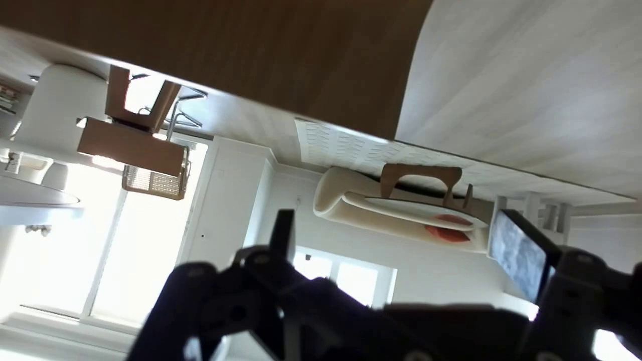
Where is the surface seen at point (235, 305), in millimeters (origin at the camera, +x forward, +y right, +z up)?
(113, -27, -38)

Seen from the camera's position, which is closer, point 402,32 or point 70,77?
point 402,32

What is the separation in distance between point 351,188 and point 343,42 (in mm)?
4480

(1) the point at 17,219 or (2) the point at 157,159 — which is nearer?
(1) the point at 17,219

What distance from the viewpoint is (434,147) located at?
2991mm

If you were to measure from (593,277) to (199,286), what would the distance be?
0.368 feet

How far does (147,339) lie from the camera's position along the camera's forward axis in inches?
3.26

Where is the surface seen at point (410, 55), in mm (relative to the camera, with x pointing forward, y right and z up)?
(290, 68, 99)

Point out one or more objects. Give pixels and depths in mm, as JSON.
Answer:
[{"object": "sofa", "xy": [331, 193], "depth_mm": 4752}]

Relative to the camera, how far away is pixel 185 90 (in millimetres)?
3081

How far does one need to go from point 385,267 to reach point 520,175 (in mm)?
2796

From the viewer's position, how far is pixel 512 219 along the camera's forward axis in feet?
0.473

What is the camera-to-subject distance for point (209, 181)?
4.594 meters

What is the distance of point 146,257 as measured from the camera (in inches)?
174.31

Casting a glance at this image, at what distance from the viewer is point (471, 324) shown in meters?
0.090

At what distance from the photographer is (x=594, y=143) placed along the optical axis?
217.4cm

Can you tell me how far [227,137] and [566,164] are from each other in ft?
11.905

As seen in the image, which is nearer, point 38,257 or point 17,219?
point 17,219
